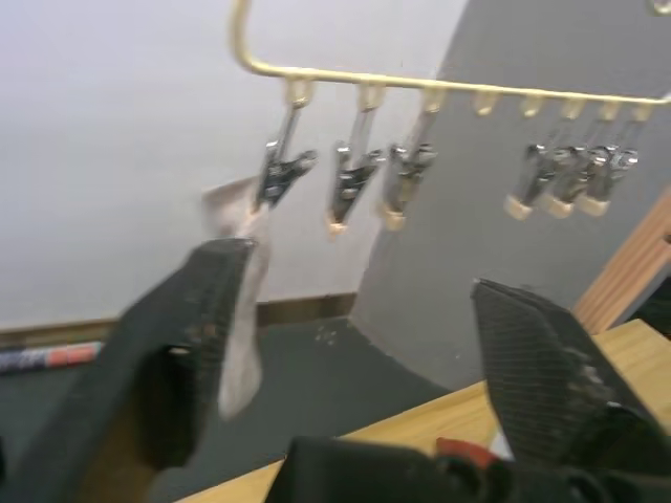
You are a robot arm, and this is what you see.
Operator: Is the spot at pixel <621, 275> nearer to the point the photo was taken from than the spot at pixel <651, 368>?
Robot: No.
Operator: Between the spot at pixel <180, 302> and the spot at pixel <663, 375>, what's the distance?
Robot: 19.6 inches.
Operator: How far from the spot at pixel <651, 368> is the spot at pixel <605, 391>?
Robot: 18.0 inches.
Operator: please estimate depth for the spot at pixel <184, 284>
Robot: 2.9 inches.
